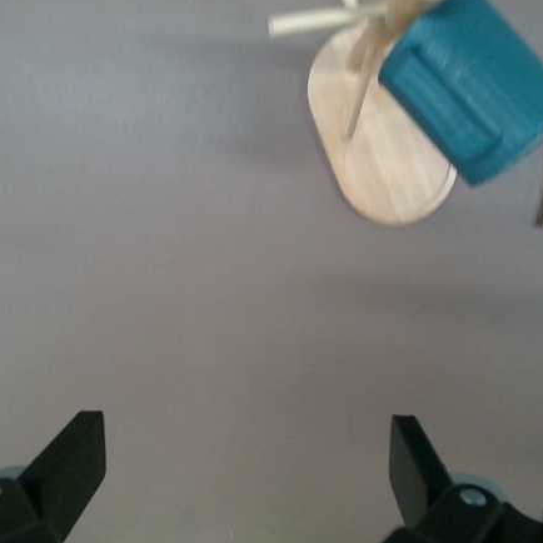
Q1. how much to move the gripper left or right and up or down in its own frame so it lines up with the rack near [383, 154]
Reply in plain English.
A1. The sideways and vertical offset from the gripper's axis to the rack near [383, 154] is 126 mm right and 145 mm up.

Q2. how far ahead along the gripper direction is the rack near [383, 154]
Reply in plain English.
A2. The axial distance from the jaws to the rack near [383, 154] is 390 mm.

